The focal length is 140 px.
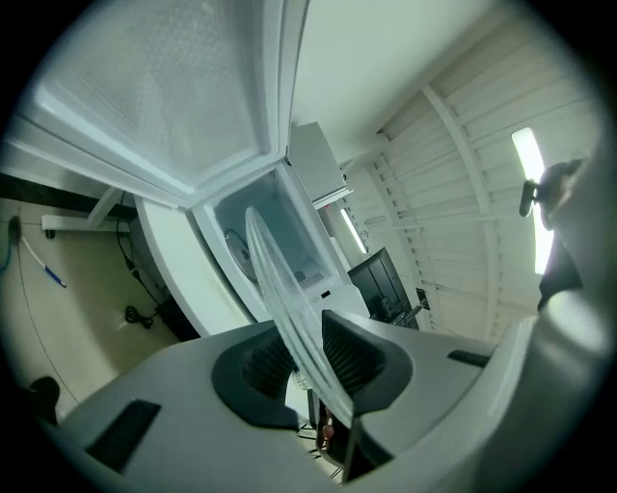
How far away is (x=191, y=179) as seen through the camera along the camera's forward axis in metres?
0.19

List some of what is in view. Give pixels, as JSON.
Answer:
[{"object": "plate", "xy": [274, 279]}]

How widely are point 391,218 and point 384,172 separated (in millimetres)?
727

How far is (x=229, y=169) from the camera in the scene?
8.67 inches

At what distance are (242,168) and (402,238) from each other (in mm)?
2638

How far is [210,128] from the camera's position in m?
0.13

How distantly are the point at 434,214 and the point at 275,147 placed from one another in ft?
7.26

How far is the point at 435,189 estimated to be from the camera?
4.589 ft

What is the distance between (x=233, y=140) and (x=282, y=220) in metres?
0.36

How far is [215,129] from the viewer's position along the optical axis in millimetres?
133

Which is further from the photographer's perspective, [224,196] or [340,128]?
[340,128]

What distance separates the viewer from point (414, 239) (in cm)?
211.3

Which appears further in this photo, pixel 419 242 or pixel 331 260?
pixel 419 242

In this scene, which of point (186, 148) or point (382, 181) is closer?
point (186, 148)

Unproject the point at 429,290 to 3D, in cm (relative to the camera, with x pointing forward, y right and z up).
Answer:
(220.8, 225.6, -84.5)

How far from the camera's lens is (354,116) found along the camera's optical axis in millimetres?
990

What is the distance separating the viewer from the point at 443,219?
4.836 feet

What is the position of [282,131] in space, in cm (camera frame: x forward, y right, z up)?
(19.2, -4.1, 18.0)
